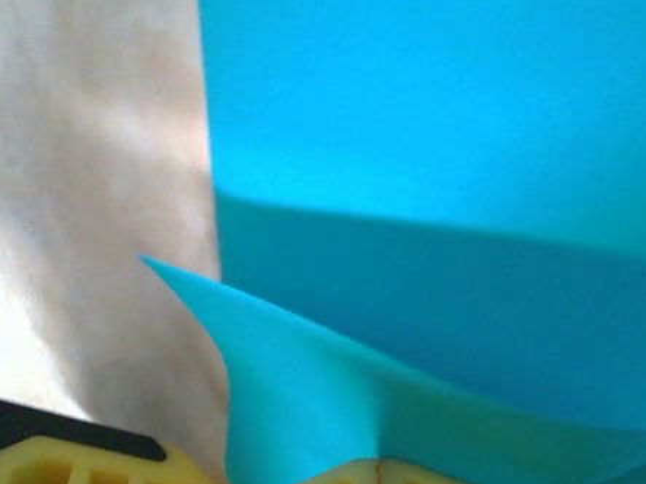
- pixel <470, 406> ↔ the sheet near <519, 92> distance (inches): 1.6
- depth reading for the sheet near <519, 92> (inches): 2.5
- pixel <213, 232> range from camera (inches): 4.4
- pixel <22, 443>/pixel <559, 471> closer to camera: pixel <559, 471>
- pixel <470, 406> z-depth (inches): 2.9
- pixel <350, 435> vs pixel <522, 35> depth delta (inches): 1.2
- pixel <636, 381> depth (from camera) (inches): 2.3
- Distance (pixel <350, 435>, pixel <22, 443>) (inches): 2.6
